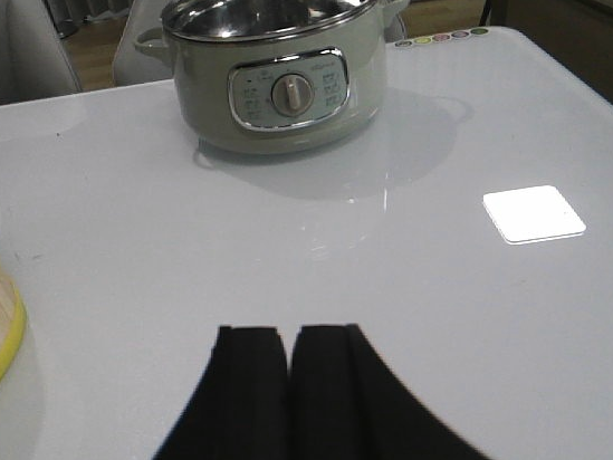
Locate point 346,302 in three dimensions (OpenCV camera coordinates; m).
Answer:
(0.031, 0.055, 0.423)

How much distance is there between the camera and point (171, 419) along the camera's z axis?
1.196ft

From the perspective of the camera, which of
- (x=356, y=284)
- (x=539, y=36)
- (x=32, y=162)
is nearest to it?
(x=356, y=284)

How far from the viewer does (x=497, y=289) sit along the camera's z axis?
1.380 ft

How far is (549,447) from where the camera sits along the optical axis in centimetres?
32.6

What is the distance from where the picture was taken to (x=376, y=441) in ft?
0.254

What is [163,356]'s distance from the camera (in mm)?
405

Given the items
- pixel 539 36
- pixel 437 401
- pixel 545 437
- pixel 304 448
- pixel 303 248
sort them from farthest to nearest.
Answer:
pixel 539 36, pixel 303 248, pixel 437 401, pixel 545 437, pixel 304 448

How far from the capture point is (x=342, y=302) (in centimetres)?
42.4

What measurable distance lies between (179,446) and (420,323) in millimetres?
340

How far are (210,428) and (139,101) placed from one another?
2.494 ft

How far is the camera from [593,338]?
0.380 meters

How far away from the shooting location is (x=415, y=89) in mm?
704

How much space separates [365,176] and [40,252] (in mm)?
326

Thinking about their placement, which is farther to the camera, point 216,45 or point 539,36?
point 539,36

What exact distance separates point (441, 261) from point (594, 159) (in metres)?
0.212

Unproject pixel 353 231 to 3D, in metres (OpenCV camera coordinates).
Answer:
(0.042, 0.001, 0.490)

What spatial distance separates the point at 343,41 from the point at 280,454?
50.5 centimetres

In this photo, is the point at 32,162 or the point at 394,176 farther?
the point at 32,162

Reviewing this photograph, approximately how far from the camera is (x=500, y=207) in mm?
498

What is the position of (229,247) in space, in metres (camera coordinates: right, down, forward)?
(-0.070, 0.016, 0.494)

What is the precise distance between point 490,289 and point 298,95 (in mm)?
252

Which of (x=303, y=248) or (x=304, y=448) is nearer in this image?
(x=304, y=448)
